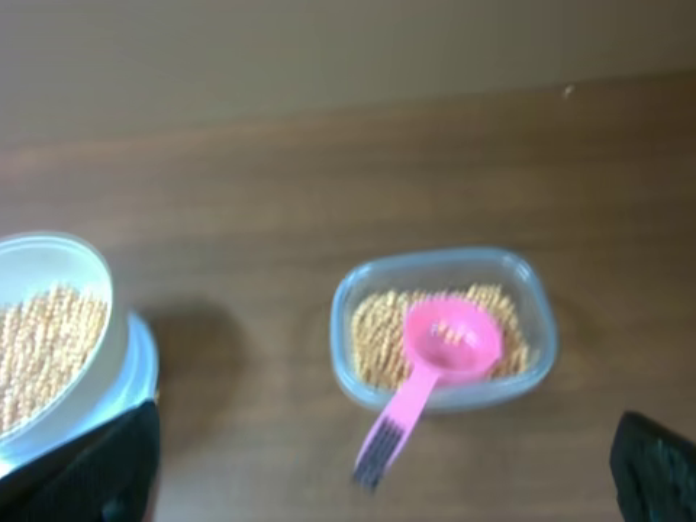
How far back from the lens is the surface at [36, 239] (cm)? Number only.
39.2
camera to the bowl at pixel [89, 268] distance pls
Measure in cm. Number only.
40.2
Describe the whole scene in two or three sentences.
A clear plastic container of small tan beans or grains sits on a brown wood-look surface, with a pink scoop resting in it. At the left is a round, pale container holding more of the same, on something light blue and white. Dark gripper fingers show at the lower left and right edges.
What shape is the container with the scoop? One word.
Rectangular
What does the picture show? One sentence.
A gripper's view of two containers of small tan beans or grains on a brown surface, one with a pink scoop in it.
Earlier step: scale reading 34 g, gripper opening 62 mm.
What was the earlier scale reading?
34 g
